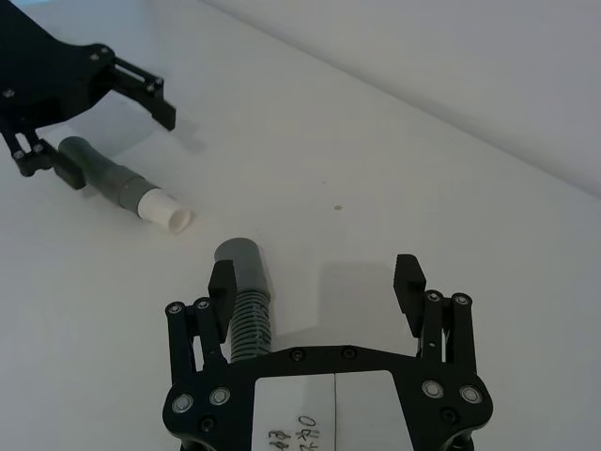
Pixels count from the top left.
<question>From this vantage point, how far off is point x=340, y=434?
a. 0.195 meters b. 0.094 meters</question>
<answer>b.</answer>
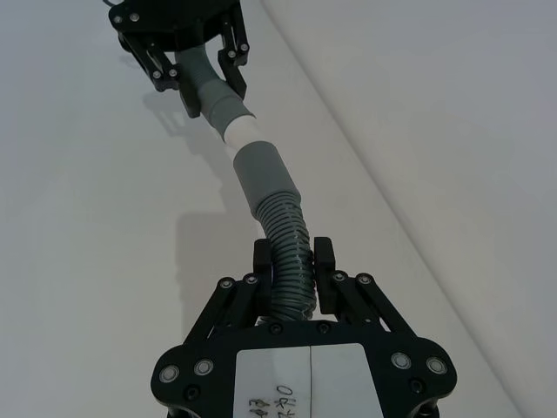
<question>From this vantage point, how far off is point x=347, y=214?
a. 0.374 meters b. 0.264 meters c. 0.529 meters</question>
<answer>a.</answer>
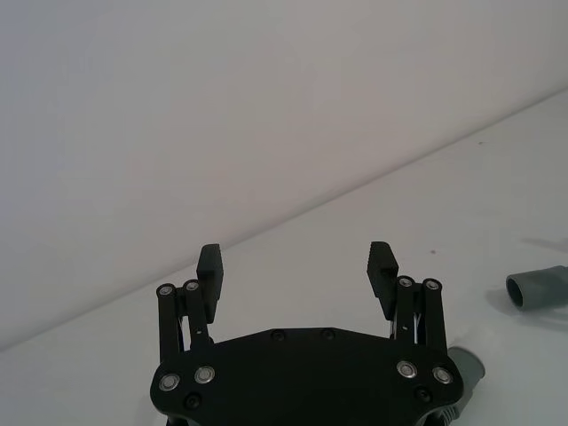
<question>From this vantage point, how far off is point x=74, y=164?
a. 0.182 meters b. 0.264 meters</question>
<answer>b.</answer>
